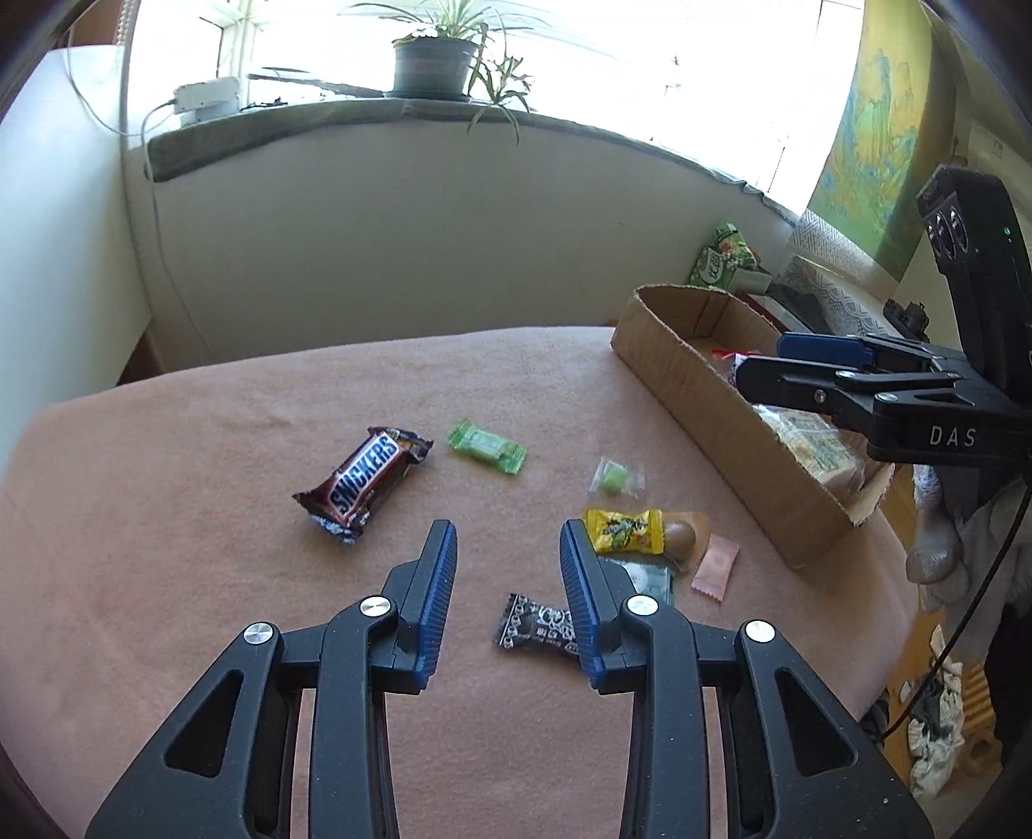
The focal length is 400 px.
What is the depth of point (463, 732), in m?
0.13
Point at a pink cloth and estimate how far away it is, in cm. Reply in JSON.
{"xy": [503, 738], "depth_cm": 13.4}
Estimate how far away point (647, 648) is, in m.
0.07
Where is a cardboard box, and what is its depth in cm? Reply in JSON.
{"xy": [668, 333], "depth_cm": 27.1}
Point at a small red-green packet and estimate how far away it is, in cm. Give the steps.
Position in the image: (507, 455)
Opposite edges: (452, 430), (522, 464)
Span in pixels = sqrt((522 - 452)^2 + (464 - 430)^2) = 78 px
True span ≈ 4.8 cm
Distance from the camera = focal length * true span / span in pixels = 400 * 4.8 / 78 = 24.6 cm
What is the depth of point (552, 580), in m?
0.20
